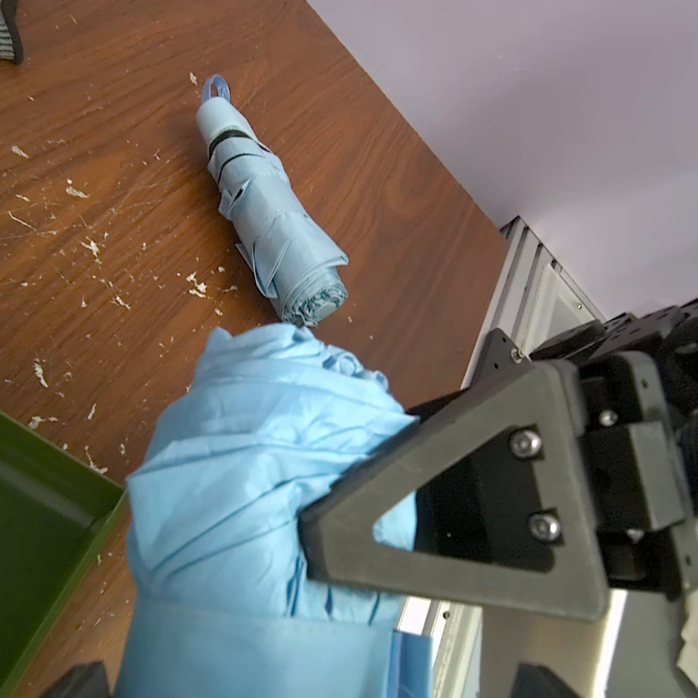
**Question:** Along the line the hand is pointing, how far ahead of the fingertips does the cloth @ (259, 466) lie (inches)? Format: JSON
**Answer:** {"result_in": 0.7}

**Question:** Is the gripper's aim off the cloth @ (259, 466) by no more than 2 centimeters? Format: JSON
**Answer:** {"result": false}

